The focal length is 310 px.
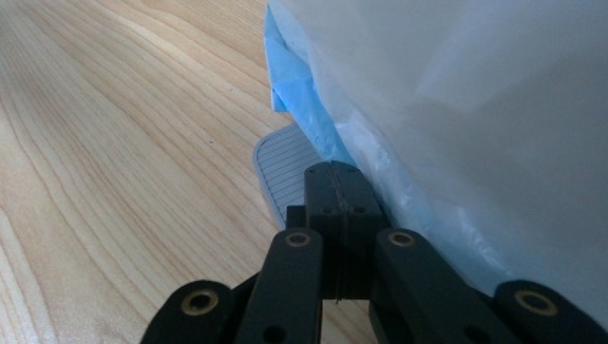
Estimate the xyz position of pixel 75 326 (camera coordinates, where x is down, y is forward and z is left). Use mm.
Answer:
(54, 107, 79)

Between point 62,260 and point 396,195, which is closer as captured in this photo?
point 396,195

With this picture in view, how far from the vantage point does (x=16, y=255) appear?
12.3 cm

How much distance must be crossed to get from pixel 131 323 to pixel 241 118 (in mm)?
100

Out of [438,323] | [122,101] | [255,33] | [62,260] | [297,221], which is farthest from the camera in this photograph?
[255,33]

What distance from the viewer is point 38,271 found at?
0.119 meters

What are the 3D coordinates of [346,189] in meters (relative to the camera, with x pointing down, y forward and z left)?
(0.005, 0.087, -0.012)

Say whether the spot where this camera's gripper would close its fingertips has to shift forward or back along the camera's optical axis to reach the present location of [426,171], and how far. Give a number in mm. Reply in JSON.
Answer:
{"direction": "back", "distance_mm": 24}

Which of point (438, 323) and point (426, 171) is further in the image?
point (426, 171)

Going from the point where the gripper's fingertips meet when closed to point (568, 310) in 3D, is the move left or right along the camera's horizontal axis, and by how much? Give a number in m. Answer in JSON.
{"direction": "right", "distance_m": 0.037}

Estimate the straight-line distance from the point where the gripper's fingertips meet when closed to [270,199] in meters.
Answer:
0.024

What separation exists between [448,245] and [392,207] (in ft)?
0.057

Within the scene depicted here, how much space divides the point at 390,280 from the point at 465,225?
0.109 ft

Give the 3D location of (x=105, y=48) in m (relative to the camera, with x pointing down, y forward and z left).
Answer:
(-0.081, 0.204, 0.130)

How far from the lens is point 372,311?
75 mm

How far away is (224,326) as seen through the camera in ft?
0.166

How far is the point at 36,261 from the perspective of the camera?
0.121 metres

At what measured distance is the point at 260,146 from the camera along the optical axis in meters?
0.134

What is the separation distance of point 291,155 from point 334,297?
0.065 m

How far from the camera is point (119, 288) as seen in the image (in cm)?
11.4

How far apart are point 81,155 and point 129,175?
0.103 ft

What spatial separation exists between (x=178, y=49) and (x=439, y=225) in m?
0.188

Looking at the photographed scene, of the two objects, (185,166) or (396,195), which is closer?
(396,195)

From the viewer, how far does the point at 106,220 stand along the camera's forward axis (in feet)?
0.428

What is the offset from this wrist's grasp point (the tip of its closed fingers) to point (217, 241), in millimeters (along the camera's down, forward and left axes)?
(21, 10, 43)

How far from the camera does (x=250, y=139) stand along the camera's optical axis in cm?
15.2

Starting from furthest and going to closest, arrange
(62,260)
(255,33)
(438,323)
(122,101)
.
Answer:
(255,33), (122,101), (62,260), (438,323)
